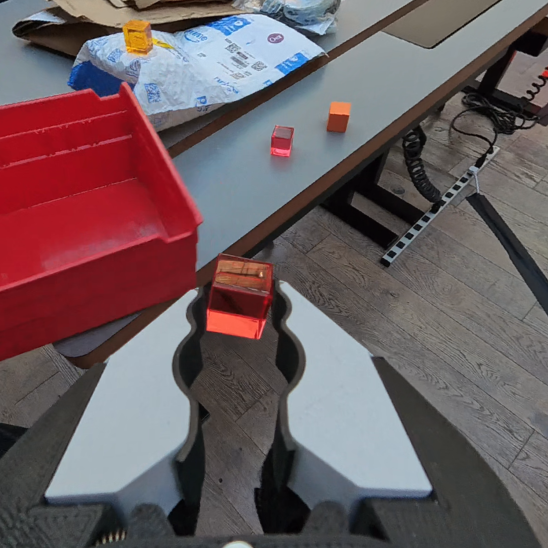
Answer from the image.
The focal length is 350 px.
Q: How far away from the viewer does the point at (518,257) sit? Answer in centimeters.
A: 152.2 cm
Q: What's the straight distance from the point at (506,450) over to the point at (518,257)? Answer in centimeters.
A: 78.5 cm
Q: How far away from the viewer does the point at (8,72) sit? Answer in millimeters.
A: 577 mm
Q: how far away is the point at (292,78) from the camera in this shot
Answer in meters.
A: 0.585 m
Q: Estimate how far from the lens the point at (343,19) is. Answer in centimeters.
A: 69.1 cm
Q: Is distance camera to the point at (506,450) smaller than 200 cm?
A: yes
